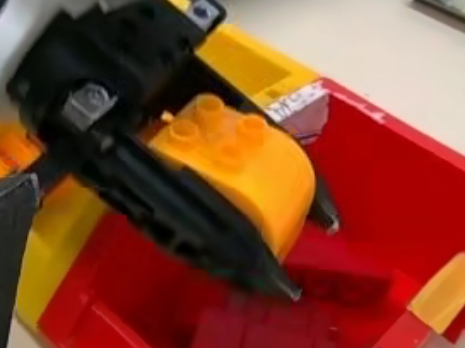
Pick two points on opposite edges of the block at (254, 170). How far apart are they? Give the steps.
Actual size ≈ 5.0 cm
Endpoints: (181, 109), (306, 215)
Apparent size = √((306 − 181)² + (215 − 109)²) = 164 px
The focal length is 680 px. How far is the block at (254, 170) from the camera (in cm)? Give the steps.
Depth = focal length × actual size ÷ apparent size = 680 × 5.0 ÷ 164 = 20.7 cm
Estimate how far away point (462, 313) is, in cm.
28.2
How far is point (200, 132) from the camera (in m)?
0.203
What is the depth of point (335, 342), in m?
0.264
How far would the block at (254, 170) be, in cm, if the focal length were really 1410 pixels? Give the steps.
Depth = focal length × actual size ÷ apparent size = 1410 × 5.0 ÷ 164 = 43.0 cm
